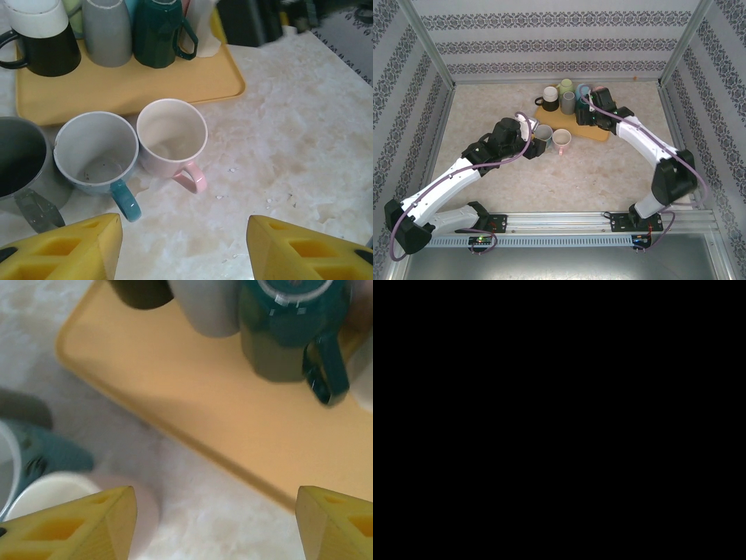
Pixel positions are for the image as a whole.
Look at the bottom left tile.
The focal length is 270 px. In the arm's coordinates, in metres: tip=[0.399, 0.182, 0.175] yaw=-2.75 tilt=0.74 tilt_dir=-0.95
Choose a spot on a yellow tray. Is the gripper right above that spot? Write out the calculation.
Yellow tray: at (221, 407)
Going straight down, the gripper lands at: (251, 481)
Error right in the image ≈ -0.027 m
Error up in the image ≈ 0.069 m
Image right, in the arm's axes = (cos(yaw), sin(yaw)) = (cos(-2.75), sin(-2.75)) = (-0.924, -0.382)
Image up, in the arm's axes = (-sin(yaw), cos(yaw)) = (0.382, -0.924)
Move = error right * image right + error up * image up = -0.027 * (-0.924, -0.382) + 0.069 * (0.382, -0.924) = (0.051, -0.053) m
New position = tip + move = (0.399, 0.182) + (0.051, -0.053) = (0.450, 0.129) m
Length of the move = sqrt(0.051^2 + (-0.053)^2) = 0.074 m
Lined up (within 0.02 m)? 0.074 >= 0.02, so no
